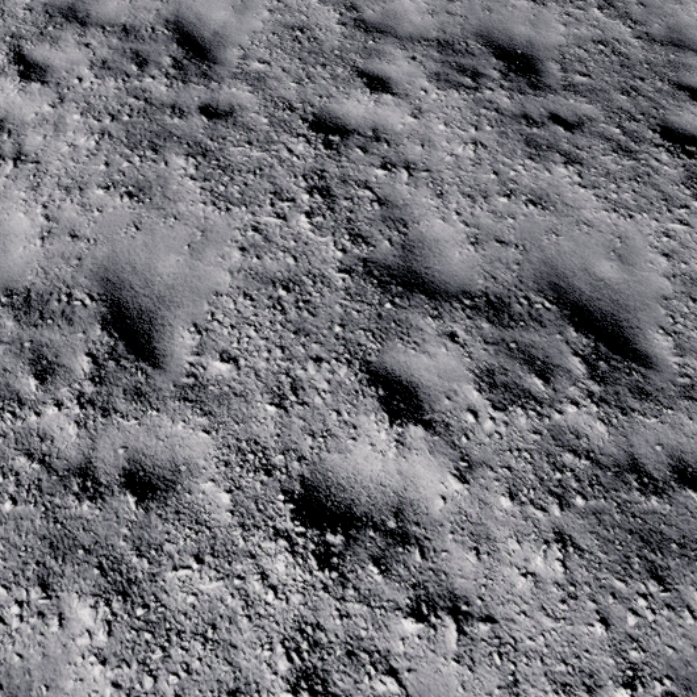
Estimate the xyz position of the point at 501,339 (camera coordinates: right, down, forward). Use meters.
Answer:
(1.35, -0.08, 3.66)

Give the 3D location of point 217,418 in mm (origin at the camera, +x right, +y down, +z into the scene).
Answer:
(-1033, 557, 3354)

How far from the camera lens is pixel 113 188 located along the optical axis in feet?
14.3

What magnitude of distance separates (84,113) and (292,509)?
4.97 meters

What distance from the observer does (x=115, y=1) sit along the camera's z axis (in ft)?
19.1

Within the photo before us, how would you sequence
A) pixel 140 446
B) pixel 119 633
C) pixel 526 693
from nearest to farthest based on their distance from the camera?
1. pixel 526 693
2. pixel 119 633
3. pixel 140 446

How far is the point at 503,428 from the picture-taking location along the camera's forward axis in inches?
130

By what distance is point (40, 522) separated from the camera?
3034 millimetres

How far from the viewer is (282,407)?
3.38 metres

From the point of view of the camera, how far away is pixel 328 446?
3.24m

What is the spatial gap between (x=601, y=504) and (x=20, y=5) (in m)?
8.87

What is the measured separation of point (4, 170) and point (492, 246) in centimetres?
510

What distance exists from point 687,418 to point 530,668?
227 centimetres

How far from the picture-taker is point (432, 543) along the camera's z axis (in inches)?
116

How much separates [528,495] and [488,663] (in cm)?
110

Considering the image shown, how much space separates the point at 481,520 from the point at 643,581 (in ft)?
3.69

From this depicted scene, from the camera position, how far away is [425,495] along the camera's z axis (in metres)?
3.07

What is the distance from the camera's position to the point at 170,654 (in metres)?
2.71

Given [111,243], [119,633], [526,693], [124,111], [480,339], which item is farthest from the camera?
[124,111]

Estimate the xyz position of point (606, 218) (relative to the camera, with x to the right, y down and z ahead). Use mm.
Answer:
(2682, -1342, 4315)

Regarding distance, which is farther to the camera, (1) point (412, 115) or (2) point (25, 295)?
(1) point (412, 115)

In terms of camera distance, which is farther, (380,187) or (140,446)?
(380,187)

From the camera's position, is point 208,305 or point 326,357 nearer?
point 326,357
